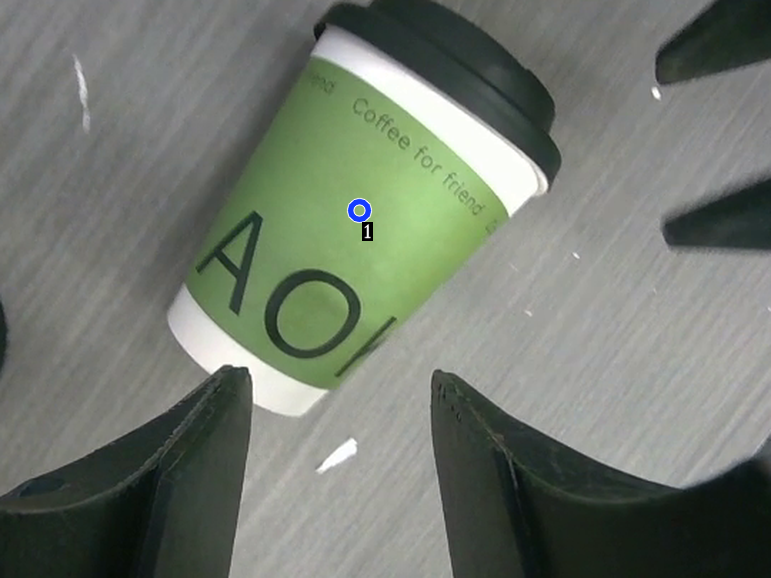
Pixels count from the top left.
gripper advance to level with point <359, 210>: 4 centimeters
